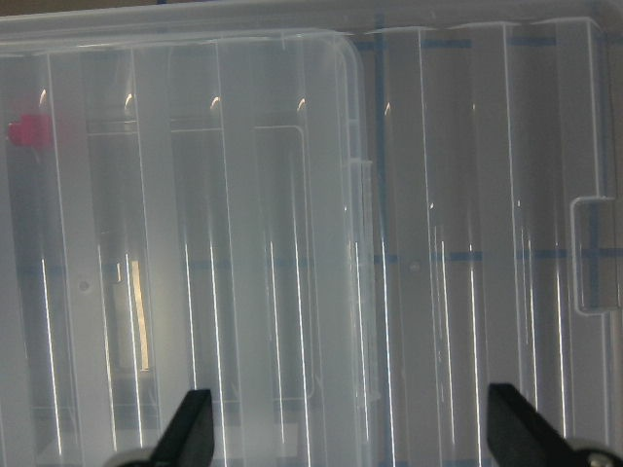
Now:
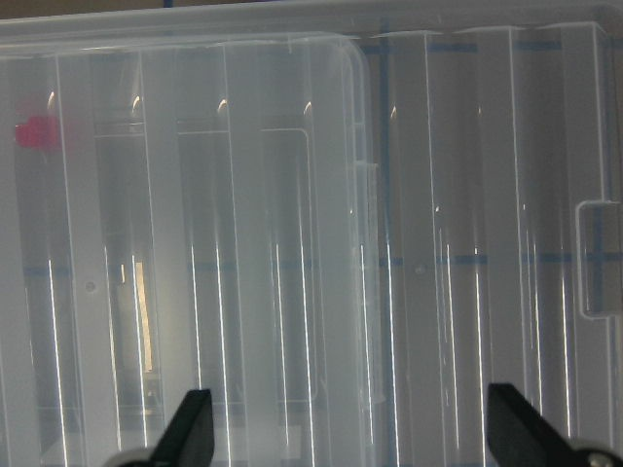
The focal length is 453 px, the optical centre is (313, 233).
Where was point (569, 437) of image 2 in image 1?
[567, 437]
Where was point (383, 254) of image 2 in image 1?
[377, 251]
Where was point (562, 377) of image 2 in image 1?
[557, 374]
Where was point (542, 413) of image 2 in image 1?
[540, 413]
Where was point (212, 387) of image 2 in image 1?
[211, 386]
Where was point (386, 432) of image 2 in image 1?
[382, 429]
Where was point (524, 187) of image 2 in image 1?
[519, 183]
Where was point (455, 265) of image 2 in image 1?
[449, 262]
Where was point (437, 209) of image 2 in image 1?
[432, 206]
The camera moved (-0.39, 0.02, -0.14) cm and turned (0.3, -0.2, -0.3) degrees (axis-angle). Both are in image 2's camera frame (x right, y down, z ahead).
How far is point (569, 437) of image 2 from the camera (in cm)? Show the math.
In image 1: (567, 437)
Lens distortion: small
Corrected for the turn = (567, 437) rotated by (-0.3, 0.2, 0.3) degrees = (569, 442)
Disparity in y = 442 - 437 = 5 px, too small to triangulate
Estimated depth ≈ 51.7 cm
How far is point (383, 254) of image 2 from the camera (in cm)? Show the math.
In image 1: (377, 251)
Lens distortion: small
Corrected for the turn = (377, 251) rotated by (-0.3, 0.2, 0.3) degrees = (379, 254)
Disparity in x = 379 - 383 = -4 px, too small to triangulate
Estimated depth ≈ 51.2 cm
